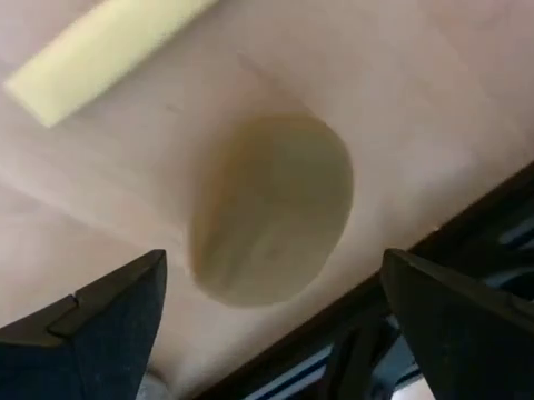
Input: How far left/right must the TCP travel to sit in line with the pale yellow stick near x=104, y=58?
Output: Left 2.0 inches
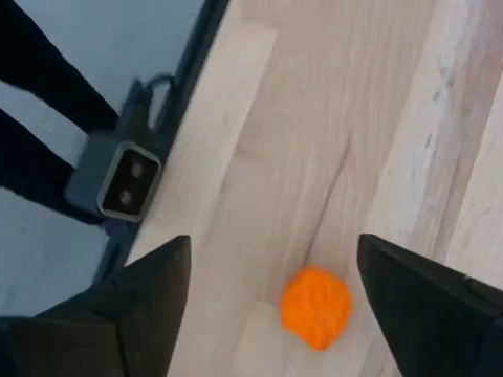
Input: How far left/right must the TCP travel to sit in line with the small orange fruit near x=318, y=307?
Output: Right 1.1 inches
